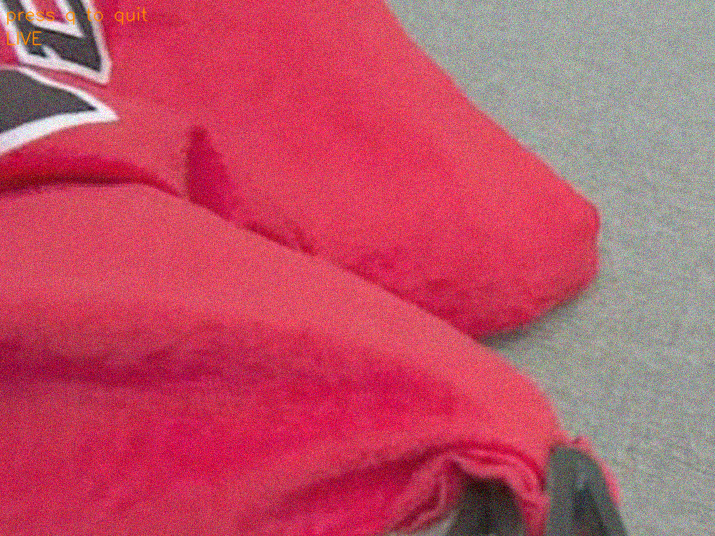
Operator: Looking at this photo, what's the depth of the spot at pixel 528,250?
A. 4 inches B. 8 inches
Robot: B.
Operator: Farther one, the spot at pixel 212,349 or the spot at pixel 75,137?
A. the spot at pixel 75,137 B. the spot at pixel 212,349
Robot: A.
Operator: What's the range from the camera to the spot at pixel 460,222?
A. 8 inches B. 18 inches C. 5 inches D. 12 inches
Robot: A.
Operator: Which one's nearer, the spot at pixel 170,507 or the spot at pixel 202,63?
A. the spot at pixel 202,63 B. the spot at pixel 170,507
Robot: B.
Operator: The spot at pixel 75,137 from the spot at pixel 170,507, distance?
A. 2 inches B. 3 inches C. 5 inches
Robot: B.
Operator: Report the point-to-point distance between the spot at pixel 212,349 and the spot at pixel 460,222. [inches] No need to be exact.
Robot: 3 inches
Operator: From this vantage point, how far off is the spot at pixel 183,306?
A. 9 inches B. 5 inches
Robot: B.
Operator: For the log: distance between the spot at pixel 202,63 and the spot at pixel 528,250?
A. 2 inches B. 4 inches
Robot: B.
